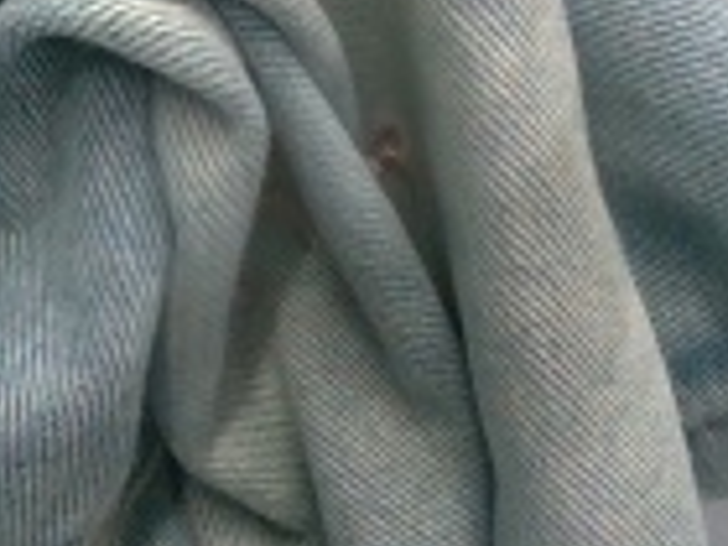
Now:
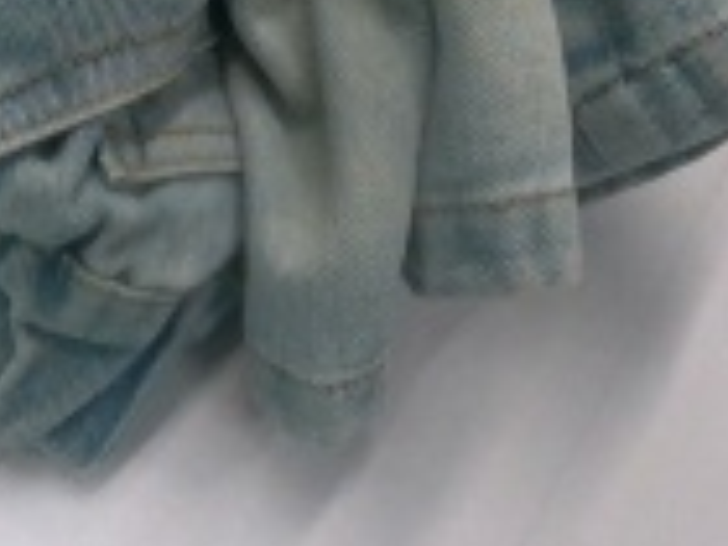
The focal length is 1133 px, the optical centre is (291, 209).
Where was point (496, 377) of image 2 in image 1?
out of view
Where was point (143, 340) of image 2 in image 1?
out of view
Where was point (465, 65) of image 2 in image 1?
[542, 522]
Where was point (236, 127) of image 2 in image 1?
out of view
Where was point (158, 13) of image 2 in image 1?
out of view
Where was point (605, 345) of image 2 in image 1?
out of view
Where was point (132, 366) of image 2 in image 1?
out of view
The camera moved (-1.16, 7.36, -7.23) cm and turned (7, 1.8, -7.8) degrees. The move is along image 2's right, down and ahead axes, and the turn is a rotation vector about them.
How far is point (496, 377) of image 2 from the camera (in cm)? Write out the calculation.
In image 1: out of view, so can't triangulate
Estimated depth ≈ 25.3 cm
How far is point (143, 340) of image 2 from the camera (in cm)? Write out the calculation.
In image 1: out of view, so can't triangulate
Estimated depth ≈ 19.5 cm
